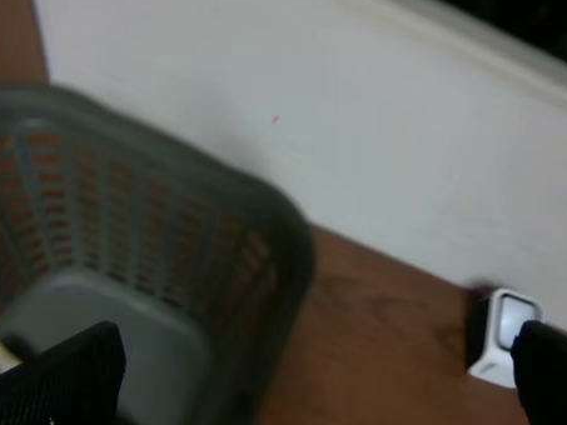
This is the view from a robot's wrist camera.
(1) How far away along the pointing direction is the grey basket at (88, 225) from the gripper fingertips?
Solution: In the gripper's forward direction, the gap from the tips to the grey basket measures 283 mm.
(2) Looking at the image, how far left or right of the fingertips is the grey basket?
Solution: The left-right offset of the grey basket with respect to the end effector is 229 mm to the left.
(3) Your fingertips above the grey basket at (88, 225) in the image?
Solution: No.
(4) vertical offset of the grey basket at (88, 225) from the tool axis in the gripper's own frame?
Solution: In the gripper's frame, the vertical correction needed to align with the grey basket at (88, 225) is 130 mm down.
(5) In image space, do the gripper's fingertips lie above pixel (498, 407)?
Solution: Yes.
